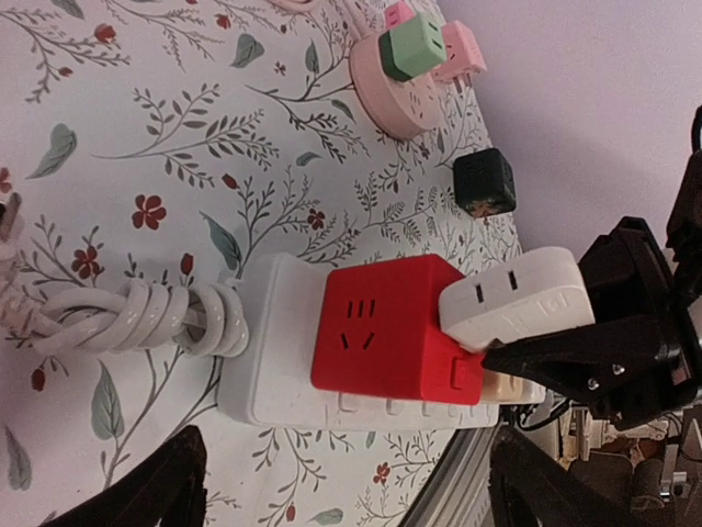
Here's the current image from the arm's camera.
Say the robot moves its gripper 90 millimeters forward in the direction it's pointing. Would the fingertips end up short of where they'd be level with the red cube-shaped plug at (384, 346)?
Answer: No.
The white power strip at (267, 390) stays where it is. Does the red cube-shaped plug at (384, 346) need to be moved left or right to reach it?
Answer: left
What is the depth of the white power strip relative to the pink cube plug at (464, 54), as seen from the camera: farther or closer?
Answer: closer
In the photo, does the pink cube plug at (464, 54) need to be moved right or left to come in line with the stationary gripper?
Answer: left
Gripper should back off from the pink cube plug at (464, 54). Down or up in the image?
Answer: down
